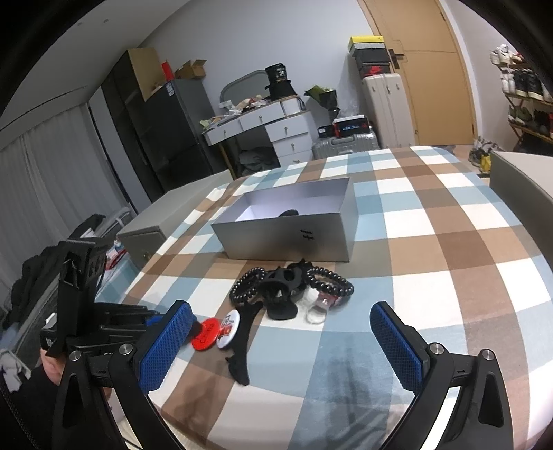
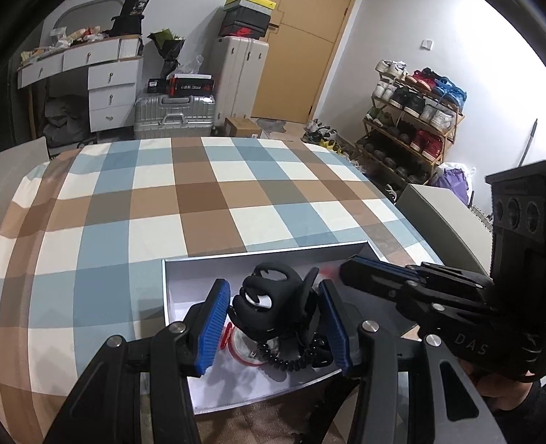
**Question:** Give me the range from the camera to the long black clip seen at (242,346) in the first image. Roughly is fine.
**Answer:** Roughly 179 mm from the viewpoint.

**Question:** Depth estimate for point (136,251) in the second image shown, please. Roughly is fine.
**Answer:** I'd estimate 199 mm.

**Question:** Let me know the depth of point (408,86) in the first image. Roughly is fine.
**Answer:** Close to 1350 mm.

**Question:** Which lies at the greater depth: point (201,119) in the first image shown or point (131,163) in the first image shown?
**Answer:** Farther: point (131,163) in the first image shown

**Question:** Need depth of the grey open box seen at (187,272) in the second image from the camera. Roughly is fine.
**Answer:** Estimated at 146 mm.

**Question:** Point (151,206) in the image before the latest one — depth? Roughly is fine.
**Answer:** 792 mm from the camera.

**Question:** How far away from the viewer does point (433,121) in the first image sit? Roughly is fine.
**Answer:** Close to 1474 mm.

